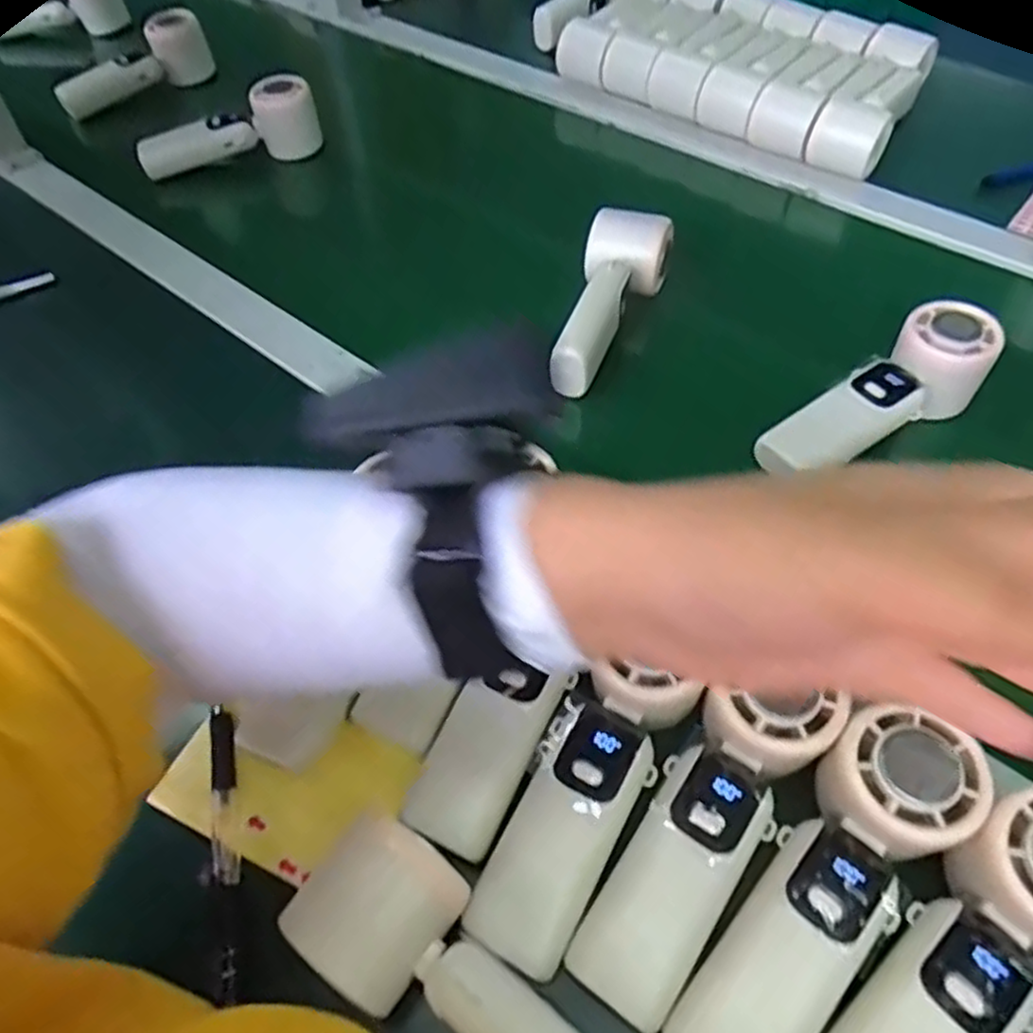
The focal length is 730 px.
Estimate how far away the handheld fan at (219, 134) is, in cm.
67.0
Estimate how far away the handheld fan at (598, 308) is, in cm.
51.2
